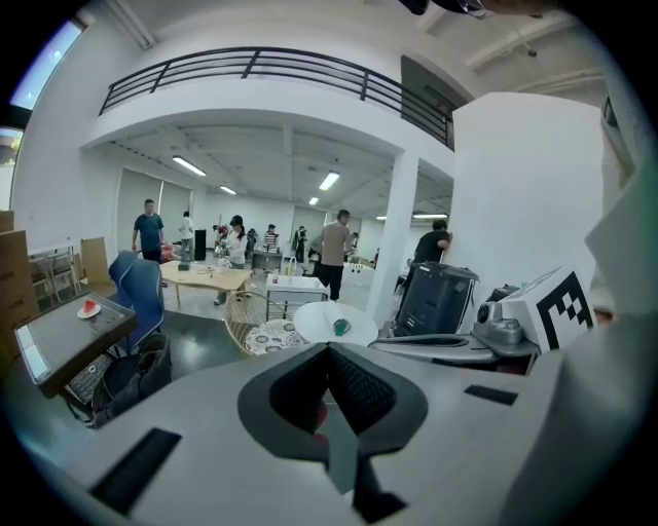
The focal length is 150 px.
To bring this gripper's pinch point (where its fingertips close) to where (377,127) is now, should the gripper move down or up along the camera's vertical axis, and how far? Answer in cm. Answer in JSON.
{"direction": "up", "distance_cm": 163.7}

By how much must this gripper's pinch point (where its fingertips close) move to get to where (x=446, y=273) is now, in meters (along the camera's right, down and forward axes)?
(1.049, 0.023, 1.074)

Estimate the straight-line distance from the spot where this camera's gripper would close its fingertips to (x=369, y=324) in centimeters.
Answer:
88.6

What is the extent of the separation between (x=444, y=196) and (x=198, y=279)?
15.582 feet

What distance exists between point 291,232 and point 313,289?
14.475ft

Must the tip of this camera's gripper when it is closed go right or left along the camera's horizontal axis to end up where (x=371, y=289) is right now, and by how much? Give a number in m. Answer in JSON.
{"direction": "right", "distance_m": 0.595}

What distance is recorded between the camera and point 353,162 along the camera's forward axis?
8.555 feet

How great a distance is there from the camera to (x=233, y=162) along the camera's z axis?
2.995 m

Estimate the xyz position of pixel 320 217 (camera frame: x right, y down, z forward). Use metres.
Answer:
(-0.290, -1.877, 5.918)

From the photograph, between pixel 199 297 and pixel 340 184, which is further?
pixel 340 184

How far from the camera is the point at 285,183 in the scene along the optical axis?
4.307 m

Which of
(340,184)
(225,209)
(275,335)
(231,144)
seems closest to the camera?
(275,335)

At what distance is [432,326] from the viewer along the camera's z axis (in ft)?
4.132

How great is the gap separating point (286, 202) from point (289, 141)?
380.2 cm

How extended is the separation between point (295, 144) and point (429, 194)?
10.007 ft

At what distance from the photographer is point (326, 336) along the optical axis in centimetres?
72.8

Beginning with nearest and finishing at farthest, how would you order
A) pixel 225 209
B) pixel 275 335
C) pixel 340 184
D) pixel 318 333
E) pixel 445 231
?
1. pixel 318 333
2. pixel 275 335
3. pixel 445 231
4. pixel 340 184
5. pixel 225 209

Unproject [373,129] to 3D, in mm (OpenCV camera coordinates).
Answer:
(522, -1539, 1397)

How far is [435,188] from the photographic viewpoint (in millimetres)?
2675

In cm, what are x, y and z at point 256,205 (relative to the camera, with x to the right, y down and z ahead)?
(-261.5, -218.4, 523.1)

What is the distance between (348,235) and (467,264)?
1733mm

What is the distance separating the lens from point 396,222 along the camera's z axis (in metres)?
1.711

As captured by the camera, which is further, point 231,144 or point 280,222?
point 280,222

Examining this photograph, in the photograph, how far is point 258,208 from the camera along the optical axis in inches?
207.37

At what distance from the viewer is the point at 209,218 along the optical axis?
4883 millimetres

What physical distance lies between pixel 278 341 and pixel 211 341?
3.095ft
